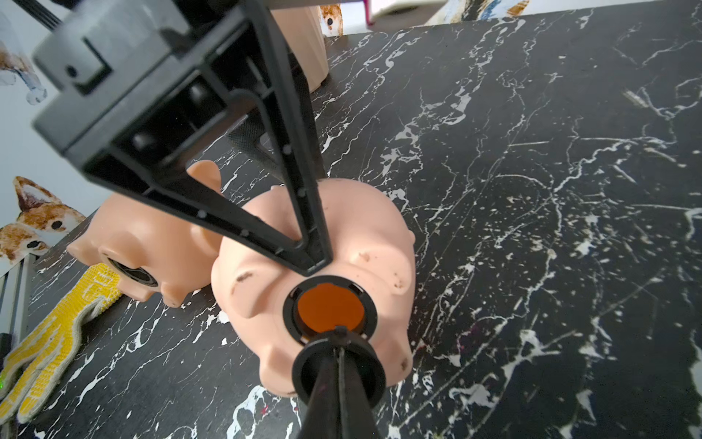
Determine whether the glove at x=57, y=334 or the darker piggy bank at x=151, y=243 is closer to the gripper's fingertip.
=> the darker piggy bank
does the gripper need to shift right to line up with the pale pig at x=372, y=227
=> yes
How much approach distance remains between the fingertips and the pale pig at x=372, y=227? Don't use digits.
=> thirty-one millimetres
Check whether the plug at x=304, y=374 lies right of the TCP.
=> no
